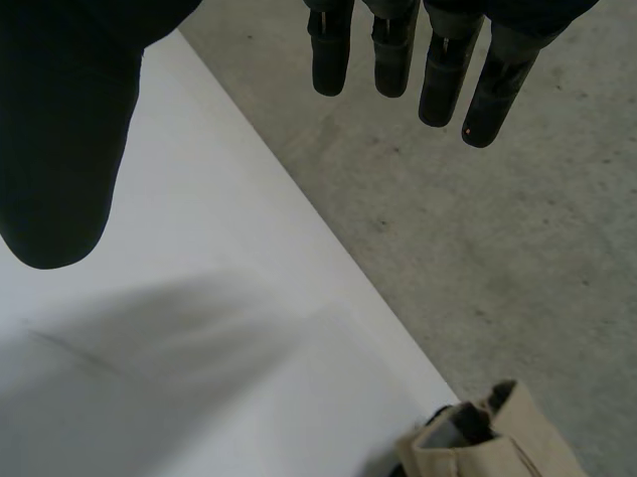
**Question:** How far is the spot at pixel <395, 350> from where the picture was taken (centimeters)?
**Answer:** 53.3 centimeters

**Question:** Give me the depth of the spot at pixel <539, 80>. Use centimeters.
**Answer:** 55.9 centimeters

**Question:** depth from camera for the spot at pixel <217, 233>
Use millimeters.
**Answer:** 364 millimeters

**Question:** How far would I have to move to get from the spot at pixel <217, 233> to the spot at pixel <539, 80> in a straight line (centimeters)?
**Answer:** 50.3 centimeters

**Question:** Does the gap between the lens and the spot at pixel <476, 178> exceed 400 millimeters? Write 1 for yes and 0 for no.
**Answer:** 1

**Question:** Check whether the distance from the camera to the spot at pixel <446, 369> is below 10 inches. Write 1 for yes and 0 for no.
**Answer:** 0

